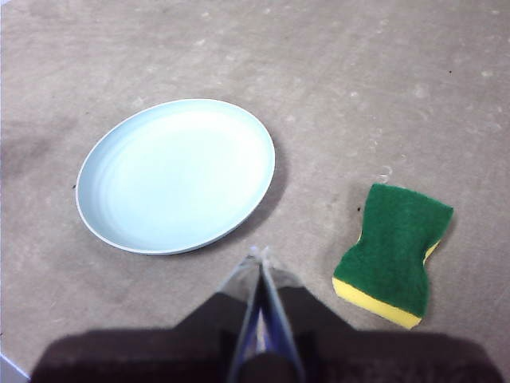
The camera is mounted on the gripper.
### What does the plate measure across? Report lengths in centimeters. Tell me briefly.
19.6 cm wide.

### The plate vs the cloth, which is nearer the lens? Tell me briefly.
The nearer one is the cloth.

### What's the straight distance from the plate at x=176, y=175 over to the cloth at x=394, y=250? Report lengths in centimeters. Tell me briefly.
I'd say 22.7 cm.

